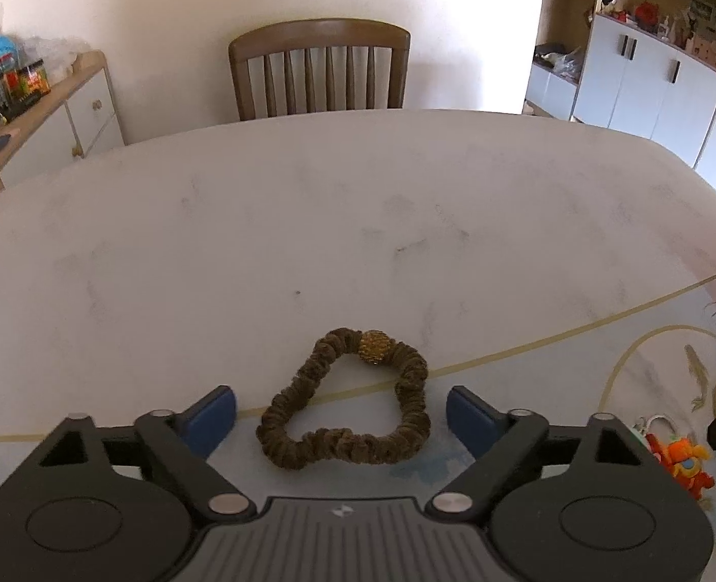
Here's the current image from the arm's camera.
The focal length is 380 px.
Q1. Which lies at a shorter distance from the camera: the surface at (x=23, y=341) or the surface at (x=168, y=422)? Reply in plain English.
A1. It looks like the surface at (x=168, y=422) is nearer.

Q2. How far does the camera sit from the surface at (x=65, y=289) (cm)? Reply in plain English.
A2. It's about 19.7 centimetres away.

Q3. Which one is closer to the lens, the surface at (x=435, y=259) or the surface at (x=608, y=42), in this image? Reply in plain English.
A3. I'd say the surface at (x=435, y=259).

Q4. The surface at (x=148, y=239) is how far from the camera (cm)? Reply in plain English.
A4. Maybe 22.9 centimetres.

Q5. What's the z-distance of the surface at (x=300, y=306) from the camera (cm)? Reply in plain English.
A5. Roughly 19.6 centimetres from the viewpoint.

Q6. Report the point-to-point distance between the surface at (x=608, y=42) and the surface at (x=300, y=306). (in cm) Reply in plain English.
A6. It's about 261.2 centimetres.

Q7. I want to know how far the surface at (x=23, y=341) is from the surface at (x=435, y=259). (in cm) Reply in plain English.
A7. Looks like 26.4 centimetres.

